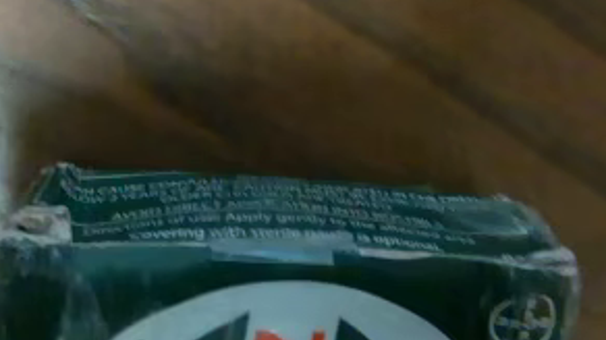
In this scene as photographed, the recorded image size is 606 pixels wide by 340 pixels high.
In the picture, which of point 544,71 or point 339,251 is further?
point 544,71

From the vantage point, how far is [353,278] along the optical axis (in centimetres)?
7.0

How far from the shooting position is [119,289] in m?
0.066

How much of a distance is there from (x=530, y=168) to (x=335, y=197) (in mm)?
31

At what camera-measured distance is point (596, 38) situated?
3.69 inches

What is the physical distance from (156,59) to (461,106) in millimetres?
41

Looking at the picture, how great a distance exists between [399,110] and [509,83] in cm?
1.5

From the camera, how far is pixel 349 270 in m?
0.070

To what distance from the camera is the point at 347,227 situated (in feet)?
0.248

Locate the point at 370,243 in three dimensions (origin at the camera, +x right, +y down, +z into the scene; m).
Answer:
(0.007, 0.008, 0.072)

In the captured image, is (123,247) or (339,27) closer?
(123,247)

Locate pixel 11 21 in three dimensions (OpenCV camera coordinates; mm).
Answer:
(-37, -19, 81)

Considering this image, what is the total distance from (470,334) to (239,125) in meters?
0.038

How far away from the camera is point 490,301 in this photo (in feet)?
0.241

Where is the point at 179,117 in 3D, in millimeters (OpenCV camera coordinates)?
(-16, -7, 87)

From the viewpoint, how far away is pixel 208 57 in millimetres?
86

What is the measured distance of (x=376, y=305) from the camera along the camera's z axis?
0.071 meters

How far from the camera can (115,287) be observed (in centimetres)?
6.6

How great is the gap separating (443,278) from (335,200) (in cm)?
1.6

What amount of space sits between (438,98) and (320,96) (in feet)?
0.052
